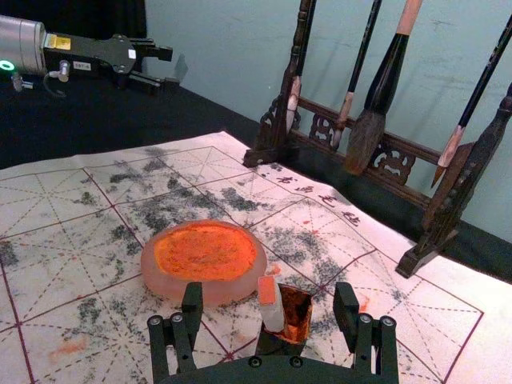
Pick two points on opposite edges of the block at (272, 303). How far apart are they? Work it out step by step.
Real span ≈ 1.1 cm
Endpoints: (258, 306), (282, 302)
Apparent span = √((282 - 258)² + (306 - 302)²) = 24 px
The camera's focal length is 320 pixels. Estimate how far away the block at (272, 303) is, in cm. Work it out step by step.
Depth = focal length × real span / apparent span = 320 × 1.1 / 24 = 14.7 cm
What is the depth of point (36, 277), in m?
0.236
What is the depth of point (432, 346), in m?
0.229
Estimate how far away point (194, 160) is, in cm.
45.4
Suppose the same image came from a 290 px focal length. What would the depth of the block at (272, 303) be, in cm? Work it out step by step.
Depth = focal length × real span / apparent span = 290 × 1.1 / 24 = 13.3 cm
